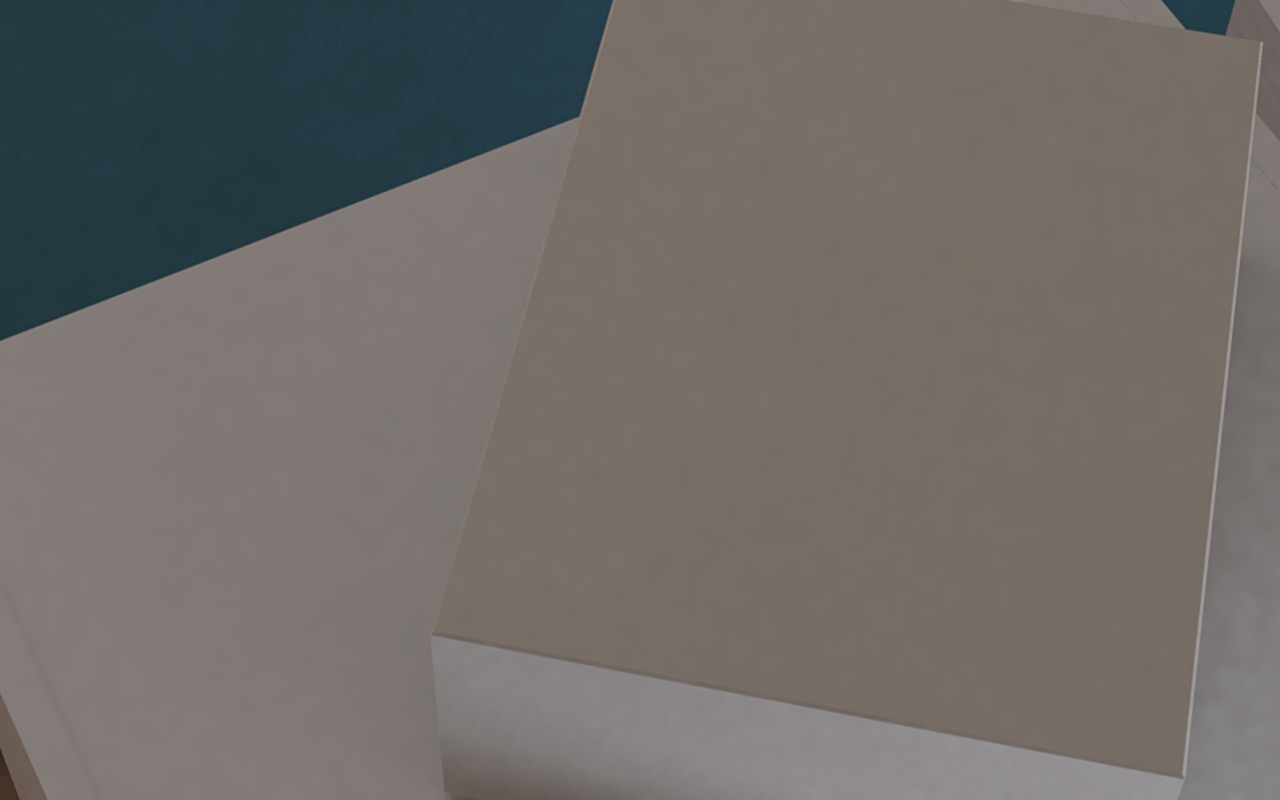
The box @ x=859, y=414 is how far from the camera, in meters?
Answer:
It's roughly 0.655 m from the lens.
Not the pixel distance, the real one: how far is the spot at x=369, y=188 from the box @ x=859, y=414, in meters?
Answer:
Around 1.964 m.
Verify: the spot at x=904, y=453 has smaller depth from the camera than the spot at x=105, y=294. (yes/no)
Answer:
Yes
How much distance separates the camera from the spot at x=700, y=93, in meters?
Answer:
Around 0.710 m.
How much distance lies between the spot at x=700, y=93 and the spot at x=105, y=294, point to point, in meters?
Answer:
Around 1.868 m.
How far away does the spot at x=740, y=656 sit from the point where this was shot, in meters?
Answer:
That's 0.617 m.
